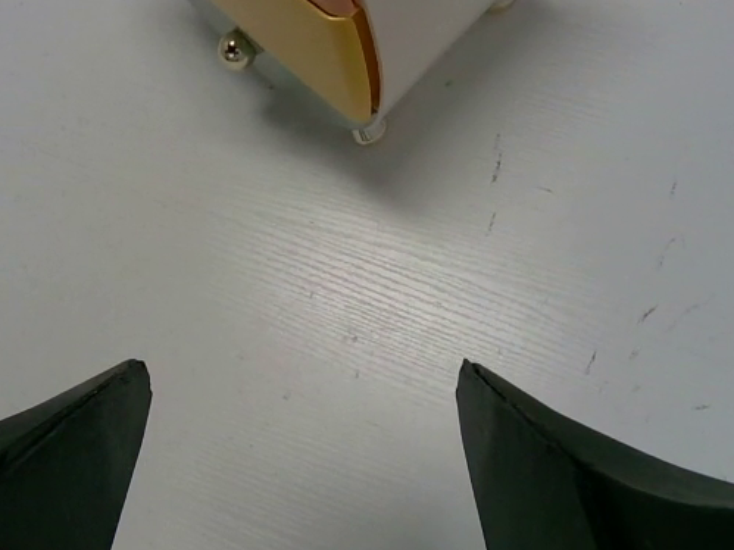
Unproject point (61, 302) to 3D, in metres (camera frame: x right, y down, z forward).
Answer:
(-0.219, 0.019, 0.396)

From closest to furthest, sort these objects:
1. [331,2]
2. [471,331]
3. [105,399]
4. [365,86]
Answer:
1. [105,399]
2. [331,2]
3. [365,86]
4. [471,331]

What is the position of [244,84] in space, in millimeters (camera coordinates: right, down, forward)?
(-88, -137, 417)

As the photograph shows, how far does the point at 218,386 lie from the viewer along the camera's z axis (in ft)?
1.22

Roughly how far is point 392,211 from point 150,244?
170mm

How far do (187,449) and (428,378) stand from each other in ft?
0.54

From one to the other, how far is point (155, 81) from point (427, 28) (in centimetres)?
23.7

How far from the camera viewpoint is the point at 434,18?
28.0cm

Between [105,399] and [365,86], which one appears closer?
[105,399]

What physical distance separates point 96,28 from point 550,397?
1.398 feet

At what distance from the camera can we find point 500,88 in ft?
1.30

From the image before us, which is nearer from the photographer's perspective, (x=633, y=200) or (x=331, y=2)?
(x=331, y=2)

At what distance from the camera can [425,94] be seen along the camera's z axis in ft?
1.31

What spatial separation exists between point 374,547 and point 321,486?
1.91 inches

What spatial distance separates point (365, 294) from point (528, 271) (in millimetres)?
103

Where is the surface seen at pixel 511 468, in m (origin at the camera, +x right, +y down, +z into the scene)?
(0.027, 0.037, 0.109)

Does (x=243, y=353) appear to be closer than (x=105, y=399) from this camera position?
No

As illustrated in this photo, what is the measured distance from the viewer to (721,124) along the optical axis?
0.38 m

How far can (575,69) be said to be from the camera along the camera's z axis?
15.48 inches

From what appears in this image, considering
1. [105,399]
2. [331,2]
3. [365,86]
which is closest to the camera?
[105,399]

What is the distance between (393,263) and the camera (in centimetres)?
37.7

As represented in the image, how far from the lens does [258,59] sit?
0.42 metres

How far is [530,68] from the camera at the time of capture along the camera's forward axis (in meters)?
0.40
